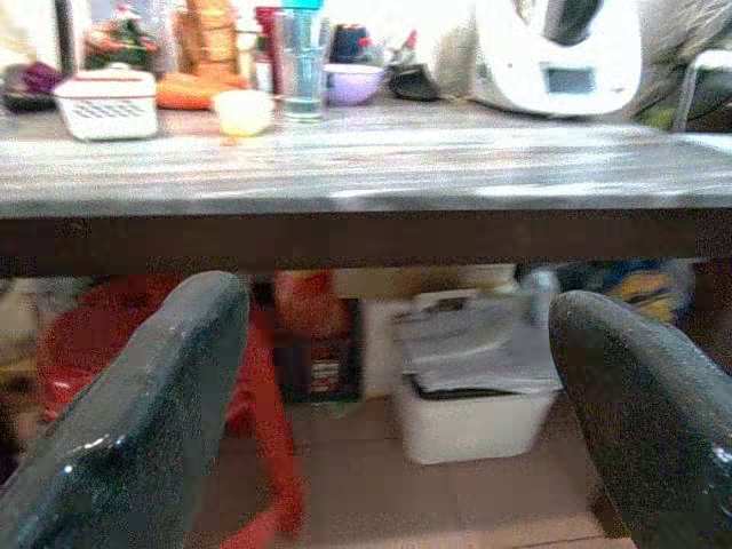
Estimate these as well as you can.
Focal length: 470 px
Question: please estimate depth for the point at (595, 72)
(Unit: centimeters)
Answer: The point at (595, 72) lies at roughly 79.5 centimeters from the camera.

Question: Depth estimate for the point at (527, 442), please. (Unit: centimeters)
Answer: The point at (527, 442) lies at roughly 97.7 centimeters from the camera.

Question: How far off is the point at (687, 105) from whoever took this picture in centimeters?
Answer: The z-distance from the camera to the point at (687, 105) is 90.6 centimeters.

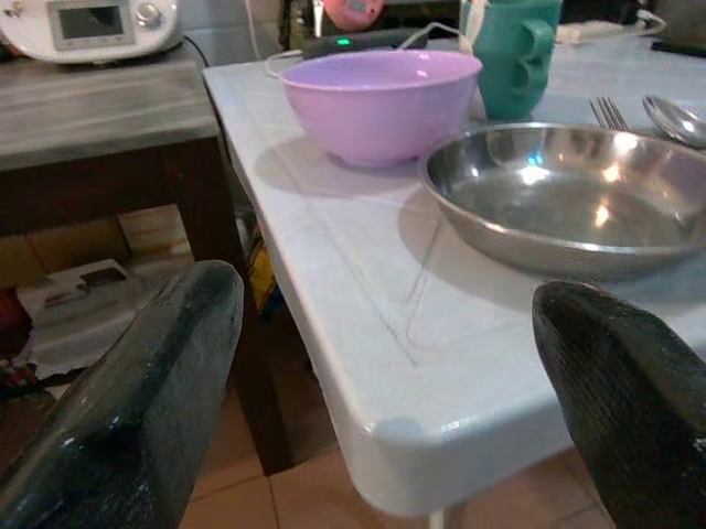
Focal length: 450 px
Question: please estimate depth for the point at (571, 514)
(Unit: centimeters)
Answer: The point at (571, 514) lies at roughly 79.2 centimeters from the camera.

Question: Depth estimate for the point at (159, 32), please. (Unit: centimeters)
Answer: The point at (159, 32) lies at roughly 70.1 centimeters from the camera.

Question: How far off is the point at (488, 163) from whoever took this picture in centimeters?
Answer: The z-distance from the camera to the point at (488, 163) is 28.1 centimeters.

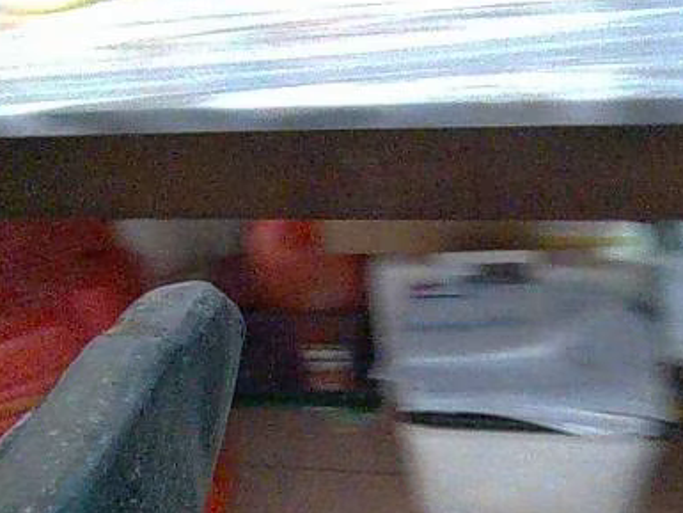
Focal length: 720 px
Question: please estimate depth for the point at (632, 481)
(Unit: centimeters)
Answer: The point at (632, 481) lies at roughly 81.7 centimeters from the camera.

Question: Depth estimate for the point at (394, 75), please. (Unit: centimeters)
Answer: The point at (394, 75) lies at roughly 40.2 centimeters from the camera.

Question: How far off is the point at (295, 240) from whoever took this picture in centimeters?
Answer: The z-distance from the camera to the point at (295, 240) is 101.5 centimeters.

